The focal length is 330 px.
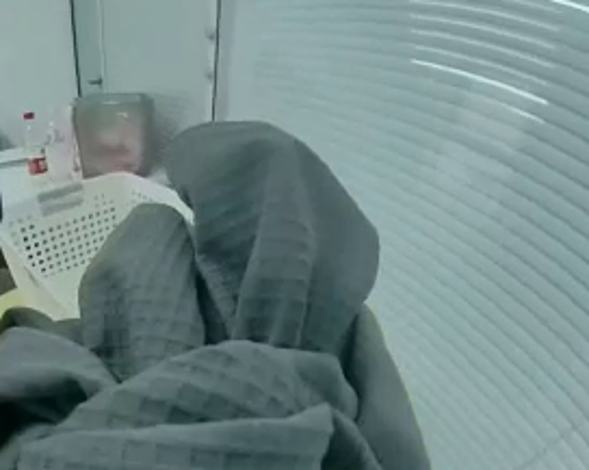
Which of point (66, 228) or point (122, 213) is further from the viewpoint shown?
point (122, 213)

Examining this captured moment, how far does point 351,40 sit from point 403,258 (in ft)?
1.182

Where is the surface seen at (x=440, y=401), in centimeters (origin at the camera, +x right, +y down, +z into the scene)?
(25.5, 25.1, 51.3)

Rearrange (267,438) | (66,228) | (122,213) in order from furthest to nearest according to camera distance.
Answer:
(122,213) > (66,228) > (267,438)

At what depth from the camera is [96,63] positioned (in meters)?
1.594

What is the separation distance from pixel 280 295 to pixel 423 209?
0.481 m

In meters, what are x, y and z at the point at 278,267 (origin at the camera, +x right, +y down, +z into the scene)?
(-0.004, 0.009, 0.094)

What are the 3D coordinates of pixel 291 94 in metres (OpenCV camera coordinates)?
(0.005, -0.281, 0.686)

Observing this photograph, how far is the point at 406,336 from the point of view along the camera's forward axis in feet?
1.847

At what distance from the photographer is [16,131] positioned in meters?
1.878

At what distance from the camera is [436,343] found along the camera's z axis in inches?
20.60

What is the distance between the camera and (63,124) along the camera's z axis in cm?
88.1

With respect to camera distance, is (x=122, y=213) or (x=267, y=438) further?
(x=122, y=213)

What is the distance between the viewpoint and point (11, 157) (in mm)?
1028

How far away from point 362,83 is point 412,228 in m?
0.242

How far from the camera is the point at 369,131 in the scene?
577 mm

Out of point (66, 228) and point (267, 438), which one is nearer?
point (267, 438)

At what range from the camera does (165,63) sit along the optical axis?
3.320ft

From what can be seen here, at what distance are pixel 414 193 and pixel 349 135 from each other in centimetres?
15.3

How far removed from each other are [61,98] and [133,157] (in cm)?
179.0

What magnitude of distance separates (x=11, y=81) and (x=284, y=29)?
7.547 feet

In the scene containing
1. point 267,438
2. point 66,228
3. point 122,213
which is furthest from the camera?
point 122,213

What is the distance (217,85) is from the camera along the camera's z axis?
832 millimetres
